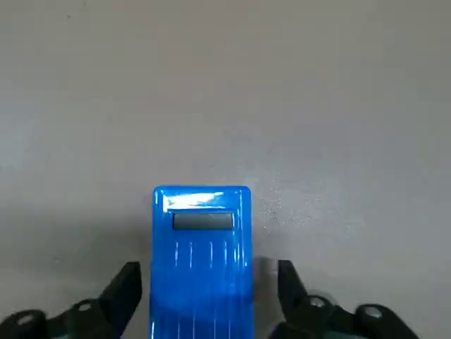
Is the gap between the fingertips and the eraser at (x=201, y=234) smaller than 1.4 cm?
No.
